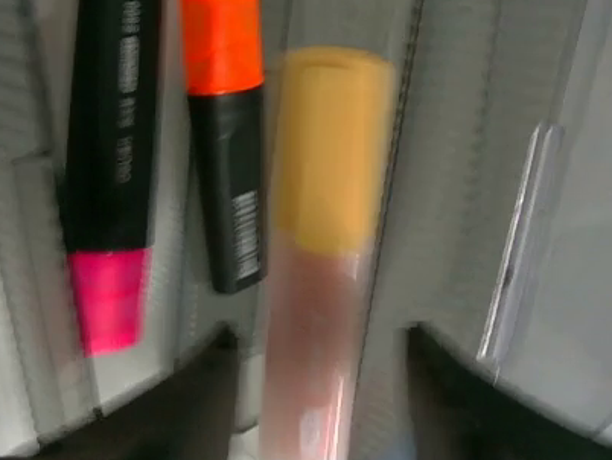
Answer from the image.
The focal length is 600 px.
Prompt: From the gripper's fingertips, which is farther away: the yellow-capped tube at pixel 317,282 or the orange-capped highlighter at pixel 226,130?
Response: orange-capped highlighter

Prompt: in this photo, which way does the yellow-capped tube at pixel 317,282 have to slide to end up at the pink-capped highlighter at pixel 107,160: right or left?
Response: left

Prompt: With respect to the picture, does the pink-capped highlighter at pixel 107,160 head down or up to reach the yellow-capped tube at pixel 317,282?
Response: down

